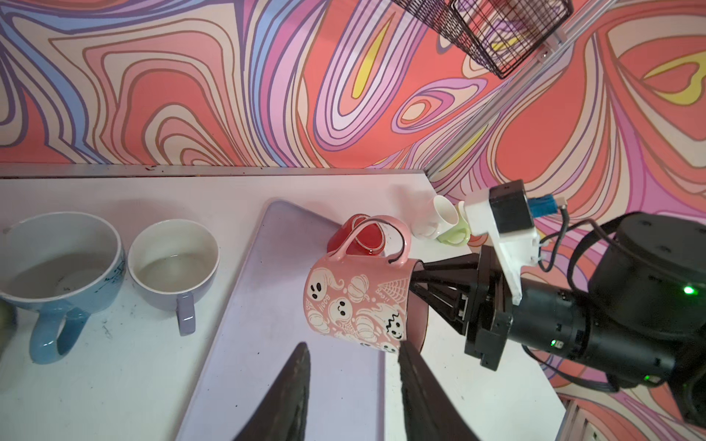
distance left right from fingers to the blue mug at x=61, y=259 (centimeters)?

31.3 cm to the left

How far is the blue mug at x=61, y=259 from me, looking through this camera (centimeters)?

roughly 26.5 cm

If we only count the gripper's forward direction, how far is the pink mug at x=351, y=301 from the fingertips (centimeters)?

roughly 11.4 cm

